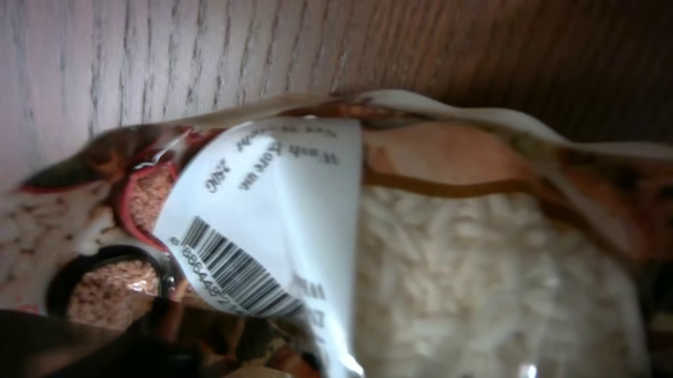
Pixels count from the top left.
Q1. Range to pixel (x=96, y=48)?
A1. 3.3 inches

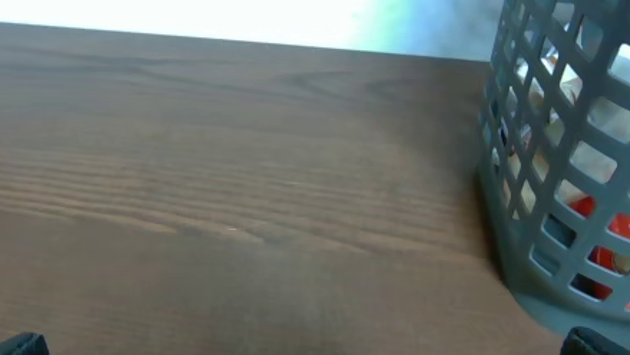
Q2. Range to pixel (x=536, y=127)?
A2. 10.6 inches

